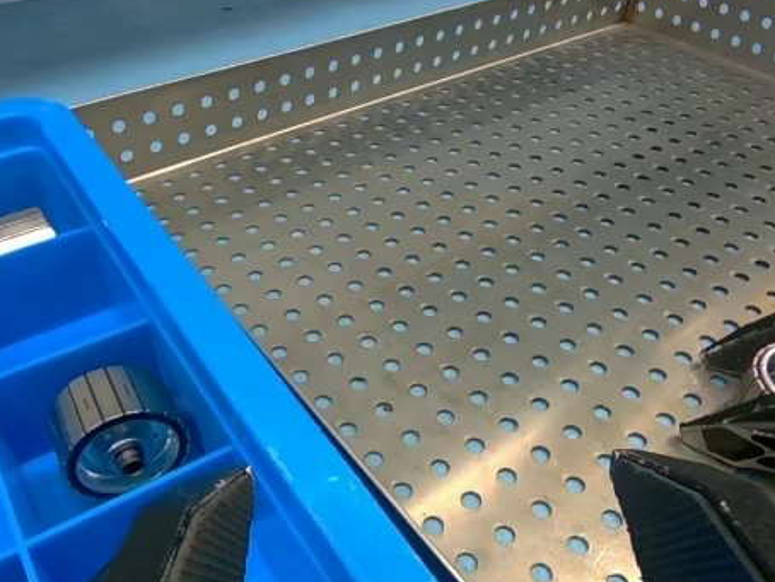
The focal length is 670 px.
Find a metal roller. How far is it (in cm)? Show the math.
Location: (120, 434)
Edges: (59, 454), (173, 401)
Apparent size = √((173 - 59)² + (454 - 401)²) = 126 px
Real size ≈ 3.2 cm
Distance = focal length × real size / apparent size = 670 × 3.2 / 126 = 17.0 cm
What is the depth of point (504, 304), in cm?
27.0
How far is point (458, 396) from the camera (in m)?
0.237
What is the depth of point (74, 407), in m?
0.175
